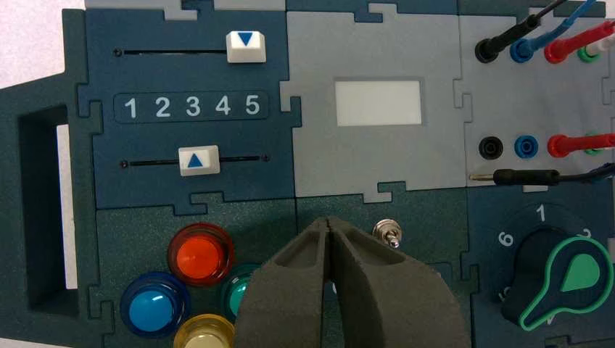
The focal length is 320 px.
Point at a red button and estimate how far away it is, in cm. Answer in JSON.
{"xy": [199, 255], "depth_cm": 15.2}
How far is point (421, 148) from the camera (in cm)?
17.6
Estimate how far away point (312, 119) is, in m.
0.168
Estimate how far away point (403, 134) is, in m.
0.175
